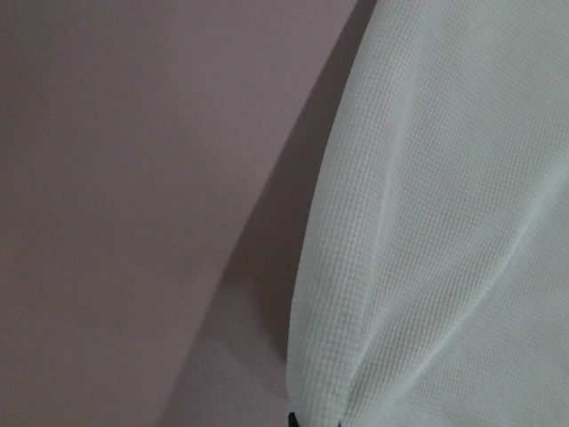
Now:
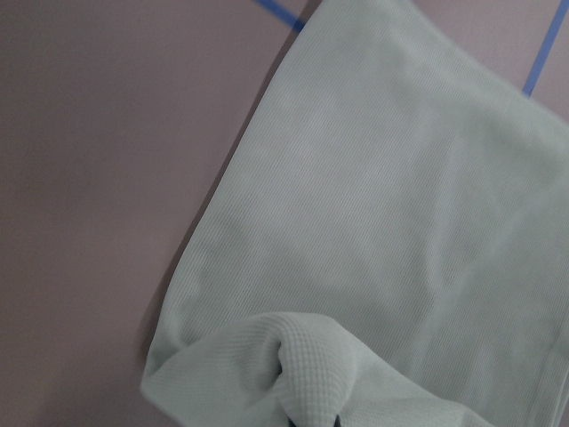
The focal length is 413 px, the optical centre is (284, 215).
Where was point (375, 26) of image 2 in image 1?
out of view
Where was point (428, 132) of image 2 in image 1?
out of view
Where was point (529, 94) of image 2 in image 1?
out of view
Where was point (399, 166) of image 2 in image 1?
out of view
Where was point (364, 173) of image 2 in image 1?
out of view
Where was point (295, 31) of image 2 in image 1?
out of view
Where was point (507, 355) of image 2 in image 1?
out of view
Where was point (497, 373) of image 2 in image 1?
out of view
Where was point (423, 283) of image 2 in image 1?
out of view
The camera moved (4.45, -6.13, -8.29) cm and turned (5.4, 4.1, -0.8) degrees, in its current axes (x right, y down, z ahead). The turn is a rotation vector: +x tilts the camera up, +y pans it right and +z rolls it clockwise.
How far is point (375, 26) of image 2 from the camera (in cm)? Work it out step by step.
Same point in image 1: out of view, so can't triangulate
Depth ~ 31.9 cm
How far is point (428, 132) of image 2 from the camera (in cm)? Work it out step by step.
Same point in image 1: out of view, so can't triangulate
Depth ~ 32.7 cm
